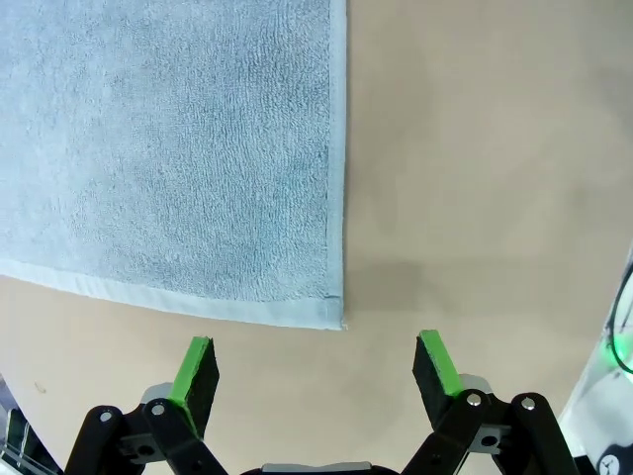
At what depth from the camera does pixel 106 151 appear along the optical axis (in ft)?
0.581

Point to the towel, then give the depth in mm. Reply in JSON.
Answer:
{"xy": [169, 139], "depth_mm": 170}

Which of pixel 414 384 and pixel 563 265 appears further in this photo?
pixel 414 384

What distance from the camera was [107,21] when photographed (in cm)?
14.8

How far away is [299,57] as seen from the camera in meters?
0.147

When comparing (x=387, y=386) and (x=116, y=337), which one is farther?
(x=116, y=337)

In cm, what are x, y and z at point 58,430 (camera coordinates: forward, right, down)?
(32.3, -32.2, 23.5)

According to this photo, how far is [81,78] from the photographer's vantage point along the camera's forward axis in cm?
16.2

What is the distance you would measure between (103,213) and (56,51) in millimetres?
110

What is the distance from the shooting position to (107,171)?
18.1 centimetres

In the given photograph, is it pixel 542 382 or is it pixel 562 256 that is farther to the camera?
pixel 542 382

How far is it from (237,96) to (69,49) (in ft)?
0.392

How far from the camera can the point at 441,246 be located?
171mm

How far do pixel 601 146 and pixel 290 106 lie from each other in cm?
16.0

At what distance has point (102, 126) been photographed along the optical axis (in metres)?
0.172

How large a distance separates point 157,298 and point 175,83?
0.419 ft

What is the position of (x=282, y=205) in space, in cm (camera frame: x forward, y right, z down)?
(17.4, -1.6, -1.9)

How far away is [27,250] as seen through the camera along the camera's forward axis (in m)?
0.216
